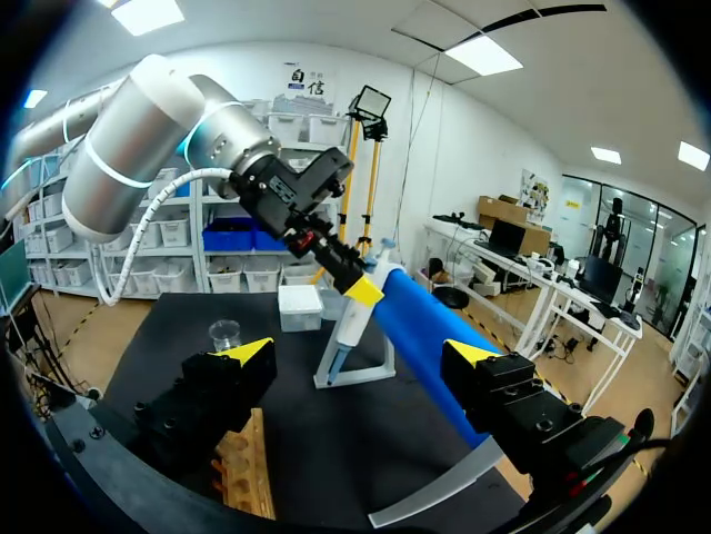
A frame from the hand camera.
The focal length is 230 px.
The depth of pixel (481, 172) is 2.86 meters.
In the real scene, pixel (313, 102) and pixel (481, 172) are separated by 2.40 meters, point to point.
The 3D distance between pixel (527, 205) and pixel (418, 162) comes to 2.59 meters.
The actual distance between pixel (502, 121) and pixel (244, 248) is close to 3.89 meters.
From the look of it, pixel (244, 248) is 1.66 meters from the camera.
